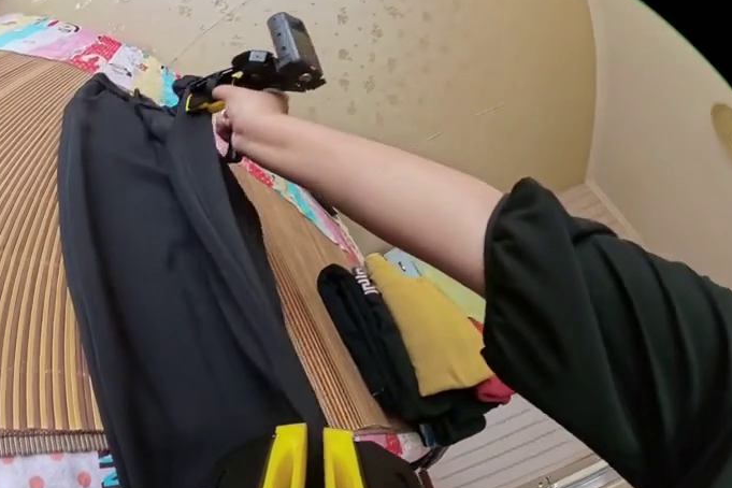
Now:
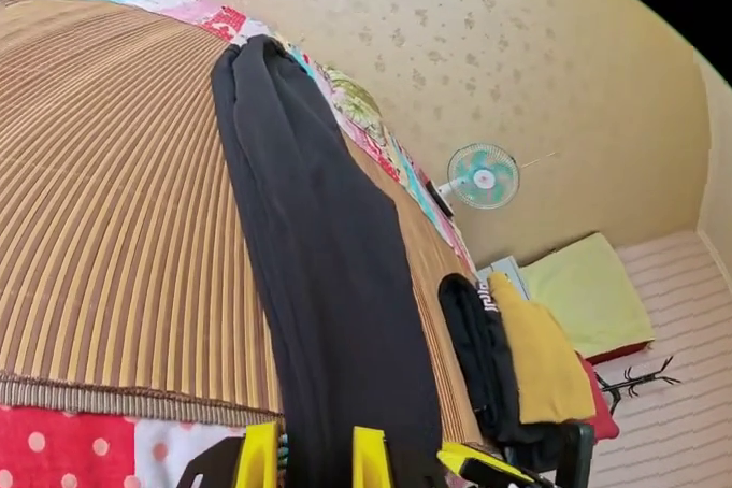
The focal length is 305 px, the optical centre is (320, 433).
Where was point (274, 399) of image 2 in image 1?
[97, 418]
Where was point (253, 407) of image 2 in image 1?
[75, 430]
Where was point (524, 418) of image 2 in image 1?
[423, 391]
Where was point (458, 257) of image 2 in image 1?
[344, 251]
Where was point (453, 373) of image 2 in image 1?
[341, 362]
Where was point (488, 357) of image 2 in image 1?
[376, 339]
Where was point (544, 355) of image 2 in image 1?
[433, 325]
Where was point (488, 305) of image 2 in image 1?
[368, 289]
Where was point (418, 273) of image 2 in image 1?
[292, 272]
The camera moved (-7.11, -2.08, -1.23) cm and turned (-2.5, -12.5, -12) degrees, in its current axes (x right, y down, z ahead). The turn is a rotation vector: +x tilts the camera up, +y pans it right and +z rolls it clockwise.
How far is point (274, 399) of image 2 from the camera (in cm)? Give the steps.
Same point in image 1: (97, 418)
Lens distortion: too large to triangulate
Depth ≈ 22.2 cm
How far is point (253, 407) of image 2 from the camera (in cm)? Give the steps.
Same point in image 1: (75, 430)
Lens distortion: too large to triangulate
Depth ≈ 19.5 cm
